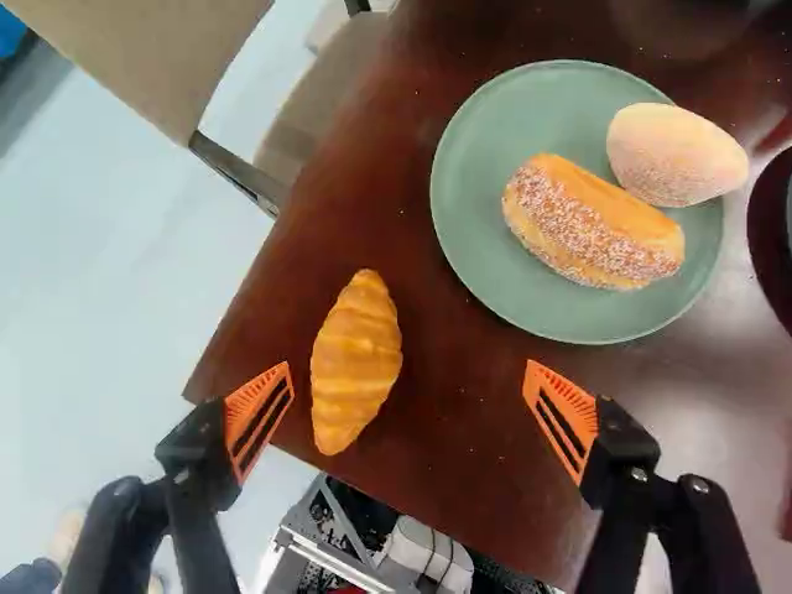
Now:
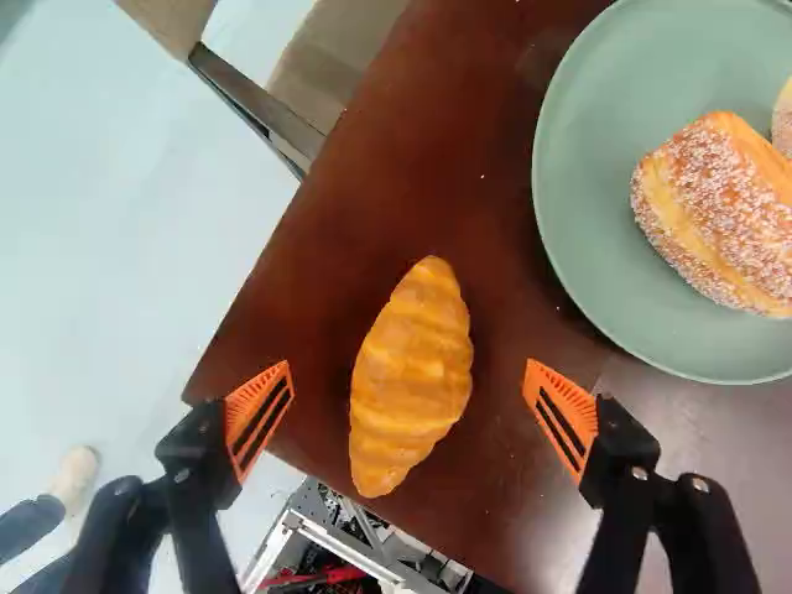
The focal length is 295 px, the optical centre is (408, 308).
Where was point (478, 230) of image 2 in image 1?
[402, 250]
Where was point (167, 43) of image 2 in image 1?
[170, 133]
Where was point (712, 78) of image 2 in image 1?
[557, 129]
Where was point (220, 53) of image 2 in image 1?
[215, 139]
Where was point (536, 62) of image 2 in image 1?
[431, 134]
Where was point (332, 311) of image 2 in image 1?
[298, 318]
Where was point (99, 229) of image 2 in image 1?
[103, 292]
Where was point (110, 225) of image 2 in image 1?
[114, 288]
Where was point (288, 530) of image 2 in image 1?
[280, 547]
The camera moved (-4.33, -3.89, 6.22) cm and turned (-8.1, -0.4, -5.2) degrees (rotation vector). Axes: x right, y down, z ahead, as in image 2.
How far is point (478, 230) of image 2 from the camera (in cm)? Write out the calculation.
Match in image 1: (402, 250)
Lens distortion: small
Corrected for the turn = (402, 250) rotated by (8.1, 0.4, 5.2) degrees = (411, 205)
Parallax in x = 411 - 478 = -67 px
Pixels from centre = 411 - 408 = 3 px
Depth = (focal length × move right - pixels from centre × move ahead) / parallax = (295 × (-4.33) - 3 × 6.22) / (-67) = (-1277.35 - 18.66) / (-67) = -1296.01 / (-67) = 19.3 cm
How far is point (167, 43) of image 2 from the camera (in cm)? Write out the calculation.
Match in image 1: (170, 133)
Lens distortion: too large to triangulate
Depth ≈ 34.8 cm
